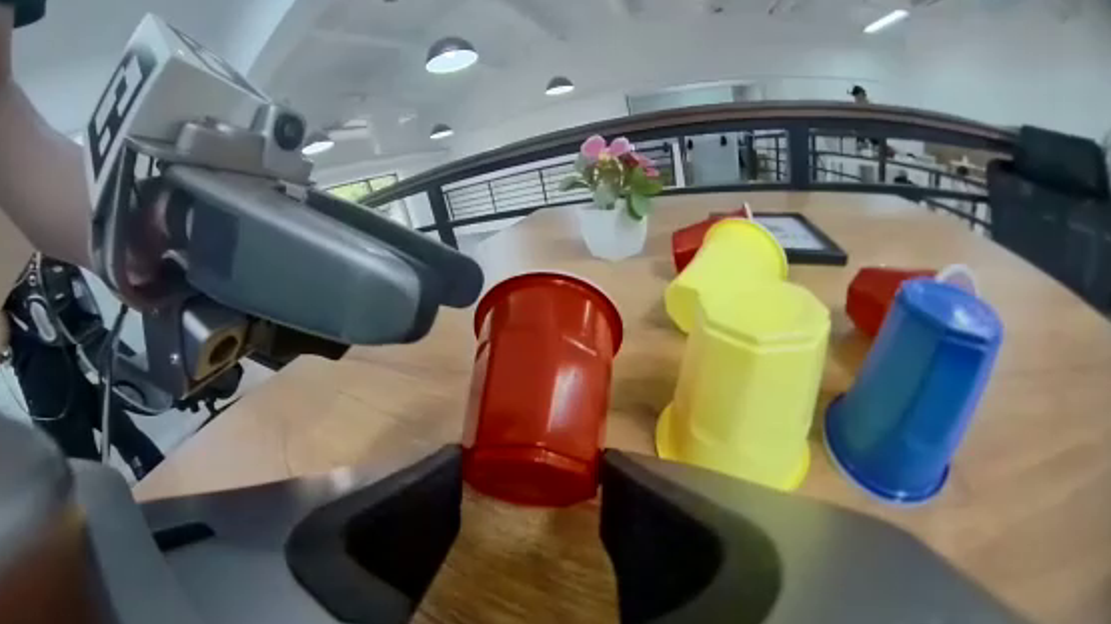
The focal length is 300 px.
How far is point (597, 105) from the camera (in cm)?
506.9
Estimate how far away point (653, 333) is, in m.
0.222
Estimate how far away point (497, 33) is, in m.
3.600
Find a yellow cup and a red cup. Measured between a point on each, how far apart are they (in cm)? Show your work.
Yellow cup: at (737, 417), depth ≈ 8.9 cm
Red cup: at (551, 335), depth ≈ 10.9 cm
Offset across the image ≈ 7.0 cm
Depth offset = 10.9 − 8.9 = 2.0 cm
Total distance = √(offset across the image² + depth offset²) = √(7.0² + 2.0²) = 7.3 cm
